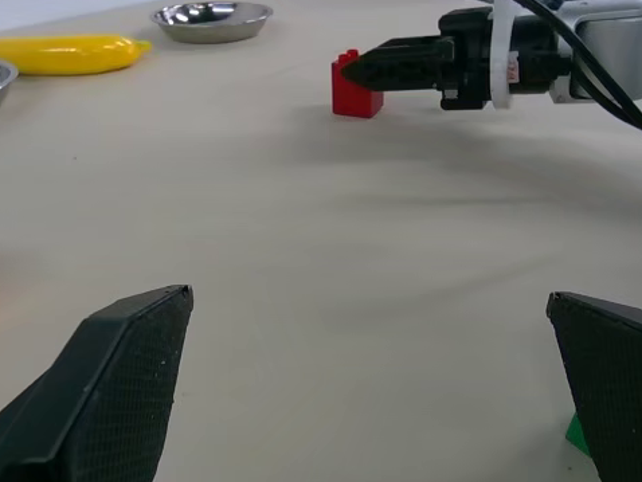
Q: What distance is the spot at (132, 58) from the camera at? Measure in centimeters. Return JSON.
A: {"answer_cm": 53.2}
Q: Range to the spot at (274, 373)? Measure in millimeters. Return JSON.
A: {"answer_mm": 189}
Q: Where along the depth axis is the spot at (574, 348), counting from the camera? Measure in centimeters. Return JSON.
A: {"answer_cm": 9.2}
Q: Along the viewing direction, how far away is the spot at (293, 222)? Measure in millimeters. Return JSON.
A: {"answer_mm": 282}
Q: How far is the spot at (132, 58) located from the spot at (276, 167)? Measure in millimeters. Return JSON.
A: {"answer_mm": 280}
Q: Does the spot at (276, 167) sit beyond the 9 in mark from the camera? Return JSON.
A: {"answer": true}
